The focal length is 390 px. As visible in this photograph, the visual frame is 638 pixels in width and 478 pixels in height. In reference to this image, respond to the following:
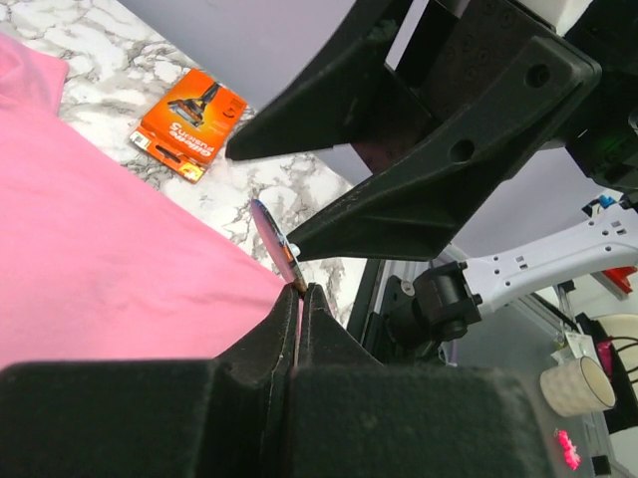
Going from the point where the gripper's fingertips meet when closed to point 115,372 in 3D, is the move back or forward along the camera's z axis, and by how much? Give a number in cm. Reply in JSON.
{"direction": "back", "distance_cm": 11.6}

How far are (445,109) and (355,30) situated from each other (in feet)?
0.176

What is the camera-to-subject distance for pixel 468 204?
0.166 meters

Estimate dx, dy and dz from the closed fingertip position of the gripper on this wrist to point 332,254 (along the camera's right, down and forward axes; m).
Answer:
(0.011, -0.014, 0.023)

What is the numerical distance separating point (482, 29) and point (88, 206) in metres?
0.415

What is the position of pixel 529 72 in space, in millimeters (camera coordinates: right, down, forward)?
(69, -57, 129)

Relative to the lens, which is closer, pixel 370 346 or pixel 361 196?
pixel 361 196

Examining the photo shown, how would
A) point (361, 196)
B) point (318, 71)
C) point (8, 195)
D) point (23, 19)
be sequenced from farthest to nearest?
point (23, 19) → point (8, 195) → point (318, 71) → point (361, 196)

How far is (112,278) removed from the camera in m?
0.391

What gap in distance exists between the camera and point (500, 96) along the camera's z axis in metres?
0.134

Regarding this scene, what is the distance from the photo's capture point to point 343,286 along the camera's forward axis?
579mm

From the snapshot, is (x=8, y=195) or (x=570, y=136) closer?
(x=570, y=136)

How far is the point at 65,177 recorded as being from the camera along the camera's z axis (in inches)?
16.52

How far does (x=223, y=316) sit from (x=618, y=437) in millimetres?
1231

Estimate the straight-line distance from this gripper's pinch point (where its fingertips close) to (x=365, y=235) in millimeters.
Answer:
41

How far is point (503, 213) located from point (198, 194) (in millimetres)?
572

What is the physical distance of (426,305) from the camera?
49.3cm

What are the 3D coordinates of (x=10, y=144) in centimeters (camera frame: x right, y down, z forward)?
(-32.6, -10.4, 40.4)

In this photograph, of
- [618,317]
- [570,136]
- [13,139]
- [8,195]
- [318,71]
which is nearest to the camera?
[318,71]

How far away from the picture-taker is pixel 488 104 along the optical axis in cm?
13.7

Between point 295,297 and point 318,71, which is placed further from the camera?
point 318,71

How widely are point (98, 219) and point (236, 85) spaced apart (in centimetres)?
42.2

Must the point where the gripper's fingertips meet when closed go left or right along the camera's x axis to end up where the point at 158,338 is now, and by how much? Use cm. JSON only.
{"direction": "left", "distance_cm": 15.6}

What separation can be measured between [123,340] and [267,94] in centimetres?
52.4

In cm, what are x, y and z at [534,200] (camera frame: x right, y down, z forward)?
(39.9, -8.1, 72.5)

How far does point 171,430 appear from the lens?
31 millimetres

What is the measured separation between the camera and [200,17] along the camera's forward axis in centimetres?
67.0
